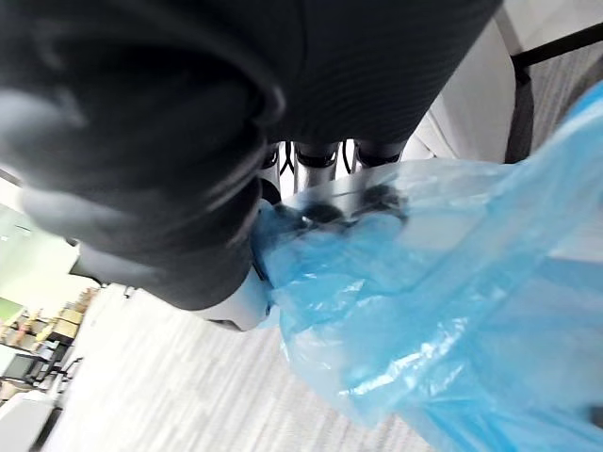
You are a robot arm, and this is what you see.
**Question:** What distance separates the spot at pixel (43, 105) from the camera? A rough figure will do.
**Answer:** ~3cm

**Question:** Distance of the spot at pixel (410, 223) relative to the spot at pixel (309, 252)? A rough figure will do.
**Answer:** ~3cm

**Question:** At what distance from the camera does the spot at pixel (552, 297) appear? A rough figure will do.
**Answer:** ~8cm

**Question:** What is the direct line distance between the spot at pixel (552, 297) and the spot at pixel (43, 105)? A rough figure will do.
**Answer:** ~12cm

